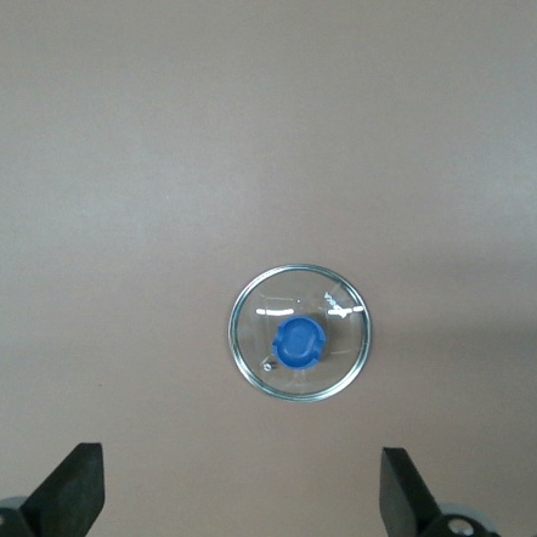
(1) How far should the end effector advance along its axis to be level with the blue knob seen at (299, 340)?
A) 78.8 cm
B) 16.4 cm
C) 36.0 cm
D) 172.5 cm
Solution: C
